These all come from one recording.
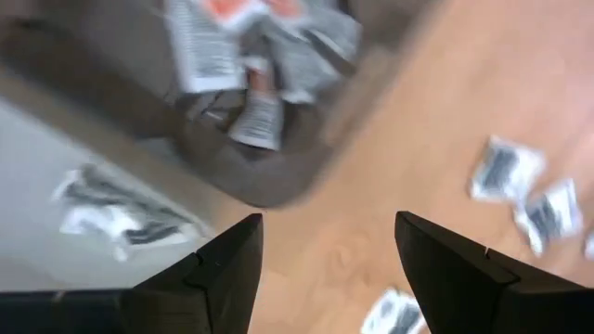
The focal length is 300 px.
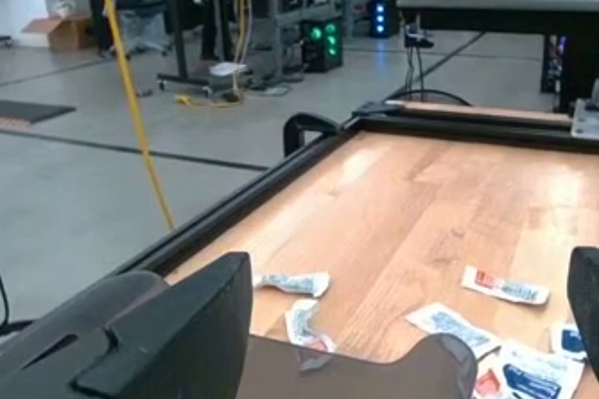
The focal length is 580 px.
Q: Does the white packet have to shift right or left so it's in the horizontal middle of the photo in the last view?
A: Left.
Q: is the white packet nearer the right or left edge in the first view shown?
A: Right.
